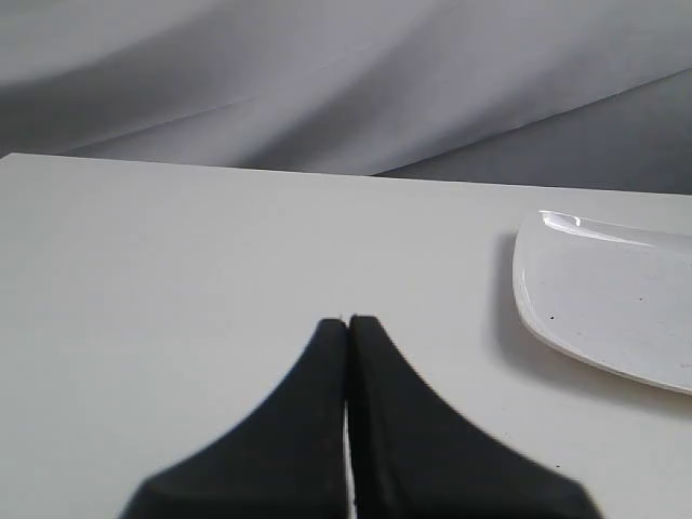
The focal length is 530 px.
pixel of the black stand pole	no black stand pole in view
the plate at [611, 304] camera range (m)	0.442
direct distance the surface at [375, 462]–the surface at [603, 358] (m)	0.375
the surface at [464, 173] / the surface at [175, 95] distance (m)	0.466
